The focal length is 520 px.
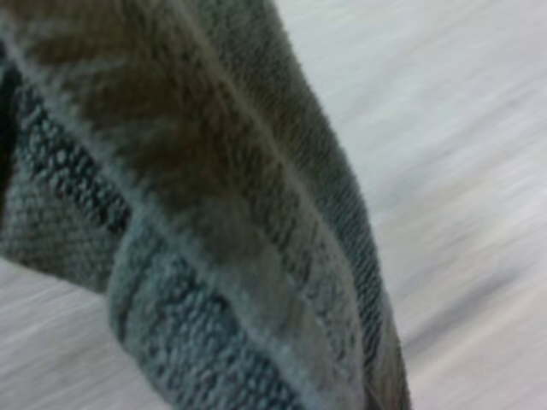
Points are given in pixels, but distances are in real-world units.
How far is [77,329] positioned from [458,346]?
0.184 metres

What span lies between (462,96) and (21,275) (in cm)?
22.5

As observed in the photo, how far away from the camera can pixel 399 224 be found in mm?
258

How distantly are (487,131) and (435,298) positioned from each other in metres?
0.093

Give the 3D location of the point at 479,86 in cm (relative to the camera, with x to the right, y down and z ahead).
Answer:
(10.4, -6.8, 27.8)

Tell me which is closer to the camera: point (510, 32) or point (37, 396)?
point (37, 396)

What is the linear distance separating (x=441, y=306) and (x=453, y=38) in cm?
14.0

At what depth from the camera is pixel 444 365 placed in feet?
0.879

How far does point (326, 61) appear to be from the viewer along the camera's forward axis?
9.92 inches

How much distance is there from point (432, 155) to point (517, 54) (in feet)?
0.263

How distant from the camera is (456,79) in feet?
0.901

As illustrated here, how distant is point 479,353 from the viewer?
0.905 ft

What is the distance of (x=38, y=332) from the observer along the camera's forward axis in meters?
0.207

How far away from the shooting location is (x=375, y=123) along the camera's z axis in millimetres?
257

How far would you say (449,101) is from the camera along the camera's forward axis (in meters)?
0.272

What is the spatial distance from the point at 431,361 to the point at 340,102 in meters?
0.138

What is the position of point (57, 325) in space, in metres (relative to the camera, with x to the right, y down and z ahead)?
(-0.090, 0.045, 0.210)

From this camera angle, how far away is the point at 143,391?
22.1cm

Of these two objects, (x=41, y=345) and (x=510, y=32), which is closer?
(x=41, y=345)

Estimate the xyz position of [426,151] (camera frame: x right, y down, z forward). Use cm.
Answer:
(7.3, -3.2, 26.5)
